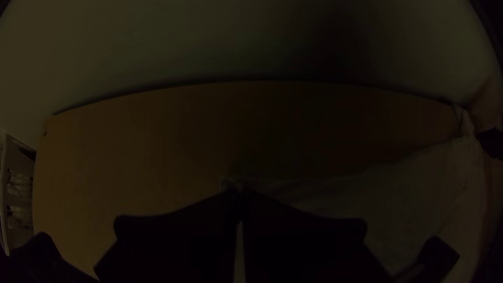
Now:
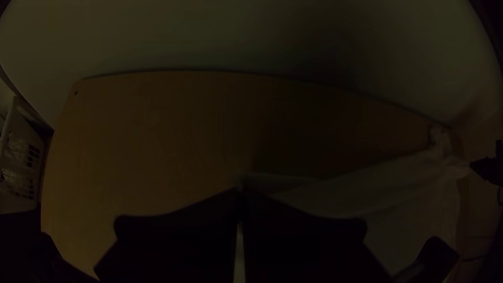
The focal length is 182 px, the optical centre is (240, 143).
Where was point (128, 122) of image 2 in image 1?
[88, 172]
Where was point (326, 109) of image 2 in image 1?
[352, 121]
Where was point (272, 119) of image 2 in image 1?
[272, 152]
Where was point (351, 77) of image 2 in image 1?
[377, 66]
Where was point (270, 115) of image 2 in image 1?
[267, 146]
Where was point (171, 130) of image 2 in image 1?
[131, 184]
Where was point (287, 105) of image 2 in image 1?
[294, 123]
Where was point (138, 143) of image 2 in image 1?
[100, 201]
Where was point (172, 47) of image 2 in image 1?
[123, 62]
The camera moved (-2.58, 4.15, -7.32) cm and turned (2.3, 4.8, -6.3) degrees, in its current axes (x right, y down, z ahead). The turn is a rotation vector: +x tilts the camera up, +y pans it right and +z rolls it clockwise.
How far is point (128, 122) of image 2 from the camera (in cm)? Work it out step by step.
Same point in image 1: (88, 172)
Lens distortion: too large to triangulate
Estimated depth ≈ 18.9 cm
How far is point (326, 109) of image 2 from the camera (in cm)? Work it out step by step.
Same point in image 1: (352, 121)
Lens distortion: too large to triangulate
Estimated depth ≈ 21.7 cm
